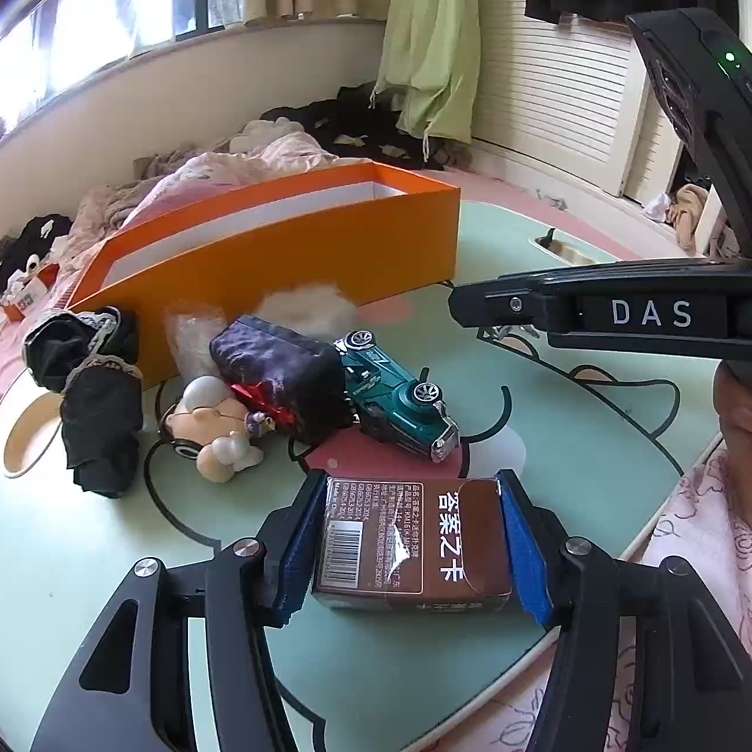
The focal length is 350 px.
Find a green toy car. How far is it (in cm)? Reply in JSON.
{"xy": [398, 398], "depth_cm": 12.4}
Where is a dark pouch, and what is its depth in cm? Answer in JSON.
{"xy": [284, 370], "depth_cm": 12.0}
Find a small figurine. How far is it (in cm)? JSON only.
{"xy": [213, 423], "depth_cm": 11.7}
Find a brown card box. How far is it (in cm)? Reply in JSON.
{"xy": [410, 539], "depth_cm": 9.3}
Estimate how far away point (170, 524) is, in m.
0.112
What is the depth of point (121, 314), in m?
0.124
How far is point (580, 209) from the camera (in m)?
0.771
